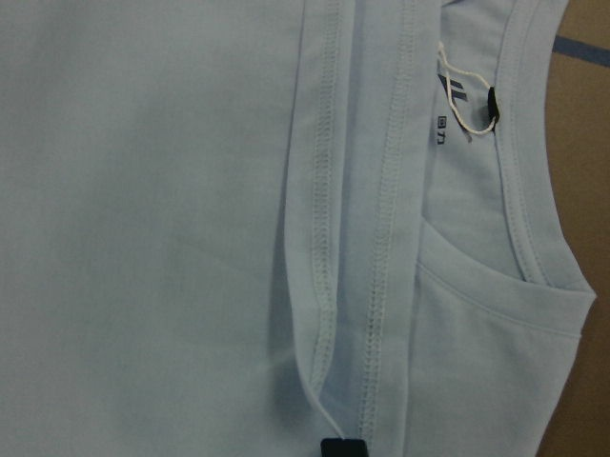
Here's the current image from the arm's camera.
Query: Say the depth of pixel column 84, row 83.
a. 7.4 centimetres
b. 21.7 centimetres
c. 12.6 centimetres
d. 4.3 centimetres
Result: b
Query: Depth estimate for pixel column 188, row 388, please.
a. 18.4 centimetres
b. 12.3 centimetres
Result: a
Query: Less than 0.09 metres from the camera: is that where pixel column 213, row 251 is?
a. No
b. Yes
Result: a
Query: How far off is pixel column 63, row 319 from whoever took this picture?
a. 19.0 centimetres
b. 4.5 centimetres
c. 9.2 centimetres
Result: a
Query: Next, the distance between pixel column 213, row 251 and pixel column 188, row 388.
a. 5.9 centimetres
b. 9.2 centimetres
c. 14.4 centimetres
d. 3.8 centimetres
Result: a
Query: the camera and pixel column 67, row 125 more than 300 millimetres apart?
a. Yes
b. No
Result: b
